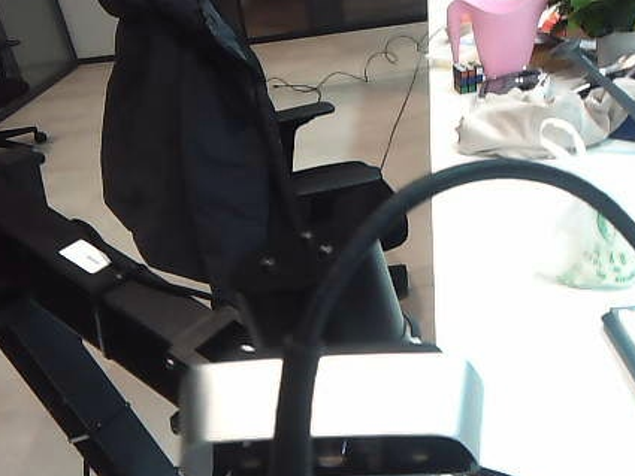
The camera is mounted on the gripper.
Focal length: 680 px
The camera sees point (x=154, y=315) at a depth of 36 cm.
Point (x=21, y=263) sits 41 cm from the camera.
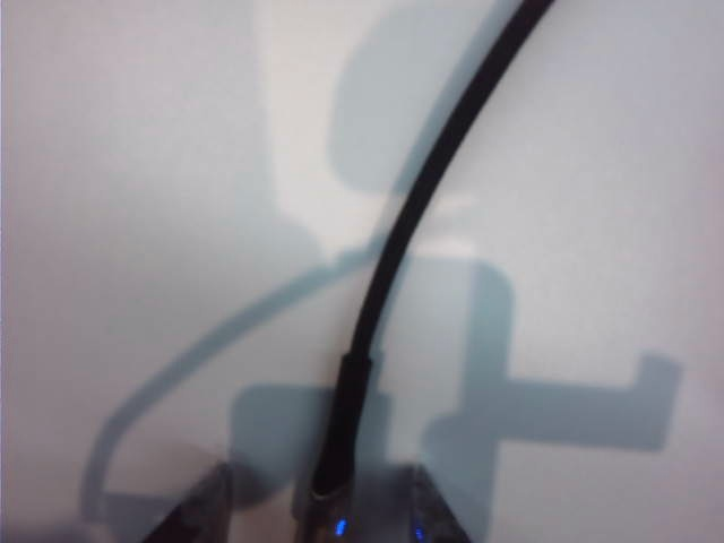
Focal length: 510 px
The camera sees point (x=629, y=60) at a depth of 8 cm.
Point (x=428, y=54) sits 8 cm from the camera.
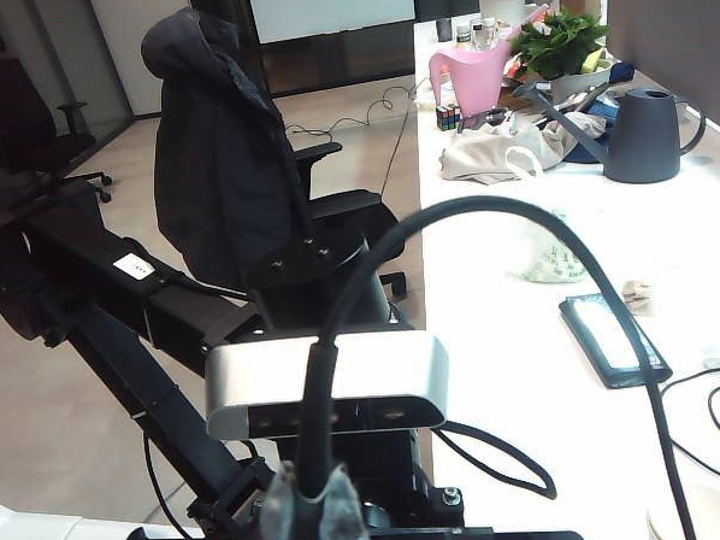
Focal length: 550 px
The camera sees point (x=719, y=150) at a depth of 121 cm.
Point (x=78, y=251) sits 39 cm from the camera.
